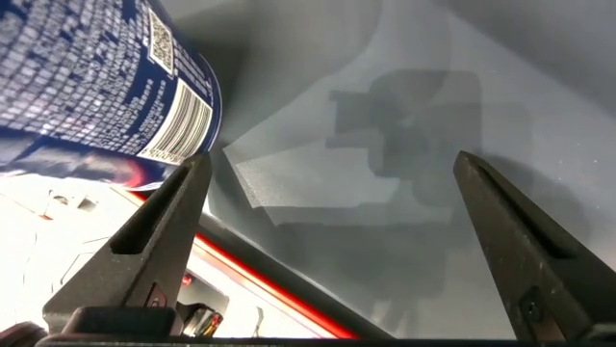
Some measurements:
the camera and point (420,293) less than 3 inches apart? no
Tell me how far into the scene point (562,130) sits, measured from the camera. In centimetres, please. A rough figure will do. roughly 15 centimetres
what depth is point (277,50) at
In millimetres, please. roughly 147 millimetres
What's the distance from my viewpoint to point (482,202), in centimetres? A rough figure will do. roughly 11 centimetres
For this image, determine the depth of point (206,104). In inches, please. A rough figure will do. roughly 5 inches
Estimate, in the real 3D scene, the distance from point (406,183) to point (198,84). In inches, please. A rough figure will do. roughly 4 inches
